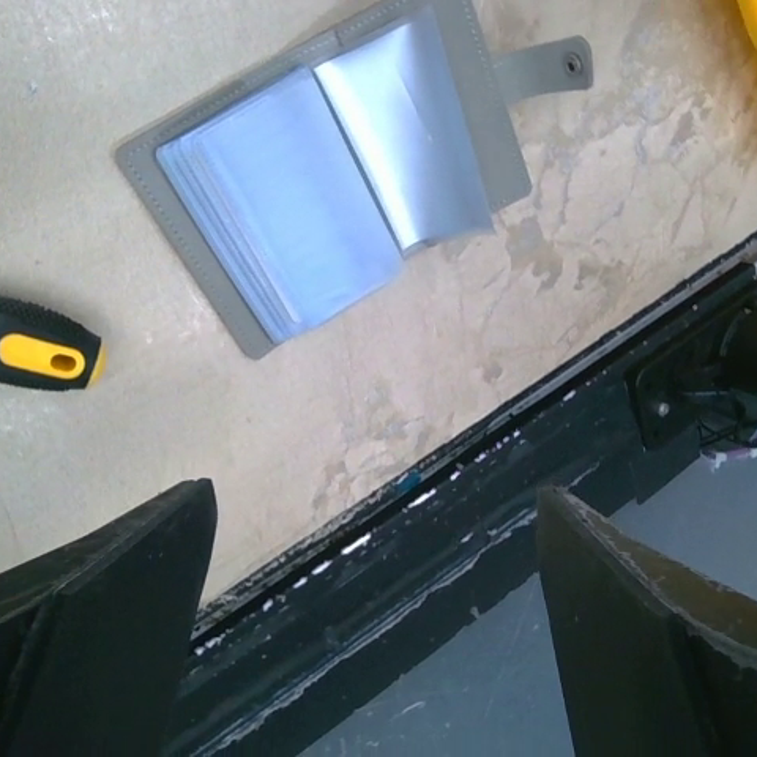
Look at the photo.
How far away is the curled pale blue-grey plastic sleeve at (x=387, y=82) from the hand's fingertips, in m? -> The gap is 0.199 m.
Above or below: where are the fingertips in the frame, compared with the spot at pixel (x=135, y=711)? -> In the frame, the fingertips are above the spot at pixel (x=135, y=711).
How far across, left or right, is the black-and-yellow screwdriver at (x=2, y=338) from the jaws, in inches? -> Around 5.2 in to the left.
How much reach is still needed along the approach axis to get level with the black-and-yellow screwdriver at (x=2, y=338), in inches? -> 3.4 in in the pointing direction.
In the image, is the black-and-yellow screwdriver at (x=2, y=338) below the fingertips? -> No.
